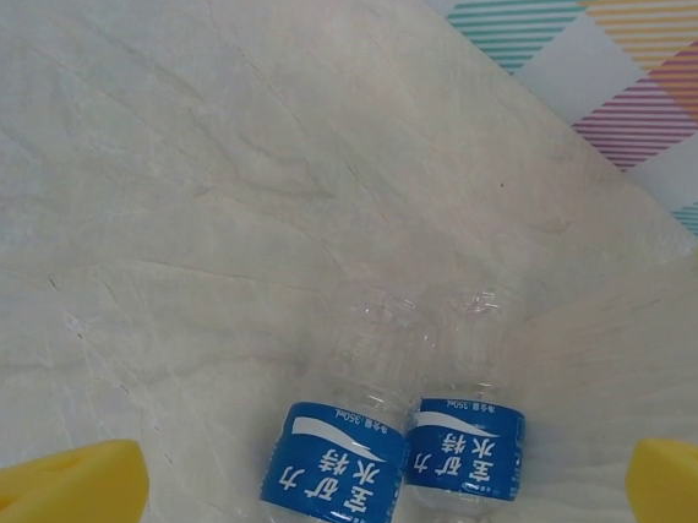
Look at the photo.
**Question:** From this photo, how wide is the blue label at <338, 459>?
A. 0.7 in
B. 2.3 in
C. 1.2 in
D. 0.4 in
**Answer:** B.

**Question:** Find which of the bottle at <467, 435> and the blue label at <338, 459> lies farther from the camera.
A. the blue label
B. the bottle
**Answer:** B.

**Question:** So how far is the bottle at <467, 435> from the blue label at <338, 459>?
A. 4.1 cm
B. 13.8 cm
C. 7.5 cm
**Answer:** C.

